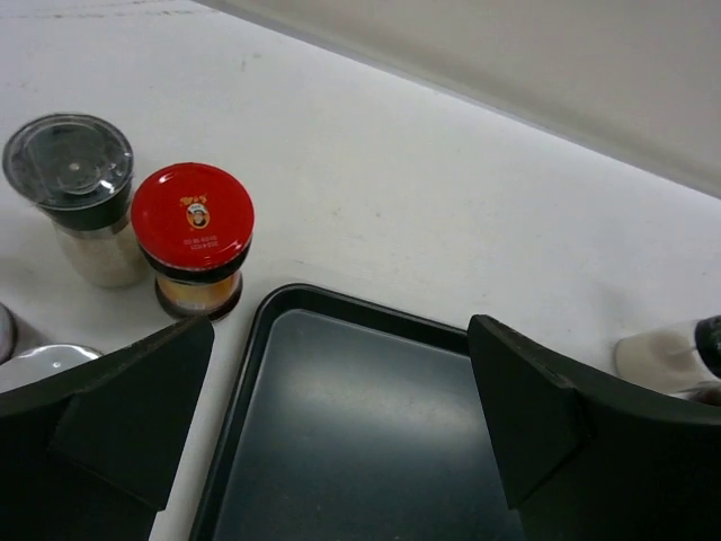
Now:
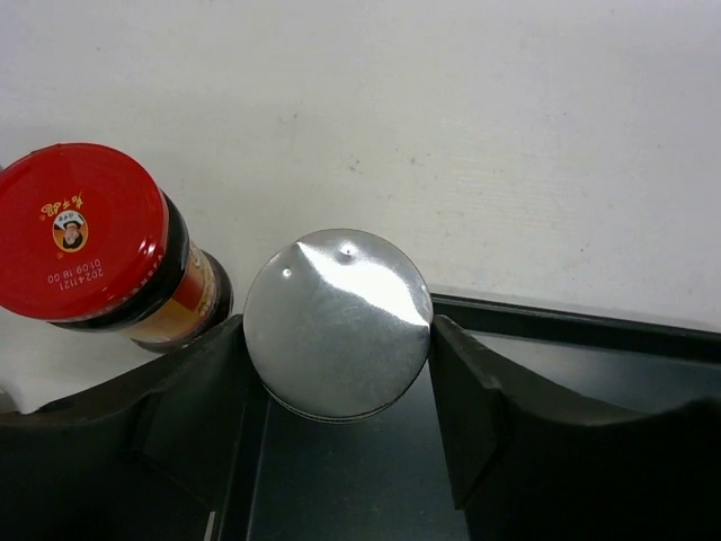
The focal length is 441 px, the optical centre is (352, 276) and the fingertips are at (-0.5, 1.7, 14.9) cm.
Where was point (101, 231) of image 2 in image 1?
[218, 220]
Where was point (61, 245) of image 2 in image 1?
[192, 223]
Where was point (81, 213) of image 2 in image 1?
[205, 206]
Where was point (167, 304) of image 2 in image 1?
[225, 279]
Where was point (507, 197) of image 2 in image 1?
[439, 252]
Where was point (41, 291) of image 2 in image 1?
[176, 246]
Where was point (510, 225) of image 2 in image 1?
[439, 271]
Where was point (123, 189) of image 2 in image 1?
[232, 199]
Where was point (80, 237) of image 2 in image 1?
[204, 220]
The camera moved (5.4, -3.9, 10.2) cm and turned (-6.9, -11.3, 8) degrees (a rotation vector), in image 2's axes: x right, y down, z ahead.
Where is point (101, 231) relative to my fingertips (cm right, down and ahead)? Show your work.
Same point in image 1: (218, 220)
Lens distortion: small
Without the rotation = (218, 220) rotated by (6.9, 11.3, -8) degrees = (297, 181)
Parallax in x = 297 - 101 = 196 px
Pixels from centre = 297 - 352 = -55 px
Depth = (focal length * move right - pixels from centre * move ahead) / parallax = (441 * 5.4 - (-55) * 10.2) / 196 = (2381.4 - (-561)) / 196 = 2942.4 / 196 = 15.0 cm
Right of the camera = (x - centre x) * depth / focal length = (101 - 352) * 15.0 / 441 = -8.5 cm
Down from the camera = (y - centre y) * depth / focal length = (231 - 276) * 15.0 / 441 = -1.5 cm
Offset = (right, down, depth) - fingertips = (-8.5, -1.5, 15.0) - (-0.5, 1.7, 14.9) = (-8.0, -3.2, 0.1) cm
If I closed now, would that point be between the fingertips? no
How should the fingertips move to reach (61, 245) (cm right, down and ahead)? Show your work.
Same point in image 1: (192, 223)
Lens distortion: small
Without the rotation = (192, 223) rotated by (6.9, 11.3, -8) degrees = (274, 189)
Parallax in x = 274 - 61 = 213 px
Pixels from centre = 274 - 352 = -78 px
Depth = (focal length * move right - pixels from centre * move ahead) / parallax = (441 * 5.4 - (-78) * 10.2) / 213 = (2381.4 - (-795.6)) / 213 = 3177 / 213 = 14.9 cm
Right of the camera ~ -10.0 cm
Down from the camera ~ -1.1 cm
Offset = (right, down, depth) - fingertips = (-10.0, -1.1, 14.9) - (-0.5, 1.7, 14.9) = (-9.5, -2.8, 0.0) cm
If I closed now, would that point be between the fingertips? no
